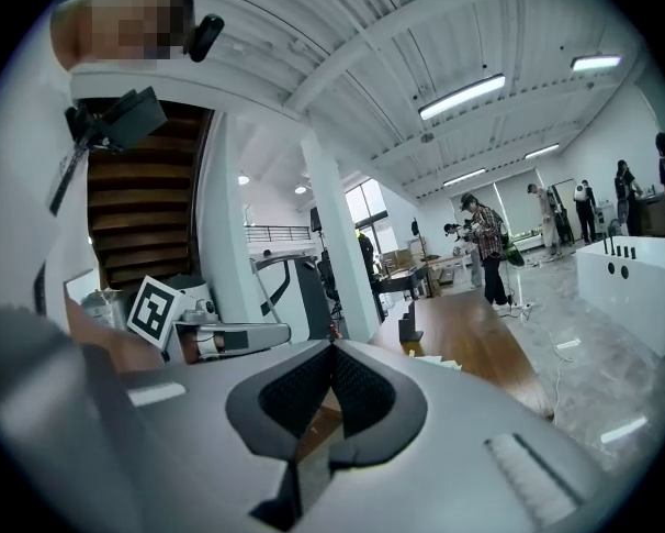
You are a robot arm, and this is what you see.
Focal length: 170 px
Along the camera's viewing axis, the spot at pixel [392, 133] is 205.5 cm out.
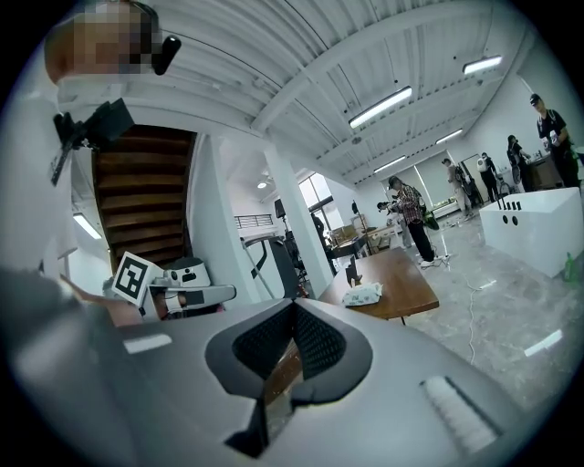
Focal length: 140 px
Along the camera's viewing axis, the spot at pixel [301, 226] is 170.3 cm out.
